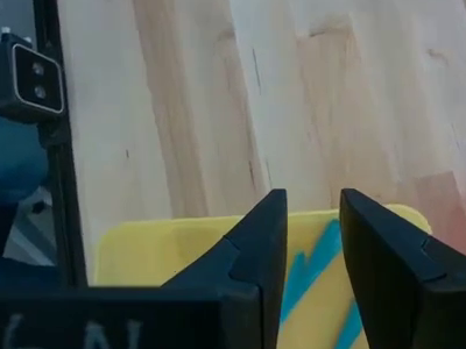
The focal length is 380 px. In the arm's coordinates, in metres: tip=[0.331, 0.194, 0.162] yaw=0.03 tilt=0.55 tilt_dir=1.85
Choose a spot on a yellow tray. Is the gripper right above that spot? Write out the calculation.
Yellow tray: pixel (149, 249)
Going straight down, the gripper lands at: (336, 211)
Error right in the picture ≈ -0.106 m
Error up in the picture ≈ -0.022 m
Picture right, in the arm's axes = (cos(yaw), sin(yaw)) = (cos(0.03), sin(0.03)) = (1.000, 0.030)
Picture up, in the arm's axes = (-sin(yaw), cos(yaw)) = (-0.030, 1.000)
Move = error right · picture right + error up · picture up = -0.106 · (1.000, 0.030) + (-0.022) · (-0.030, 1.000) = (-0.105, -0.025) m
New position = tip + move = (0.331, 0.194) + (-0.105, -0.025) = (0.226, 0.169) m
Length of the move = √((-0.105)² + (-0.025)²) = 0.108 m
Lined up (within 0.02 m)? 0.108 ≥ 0.02, so no
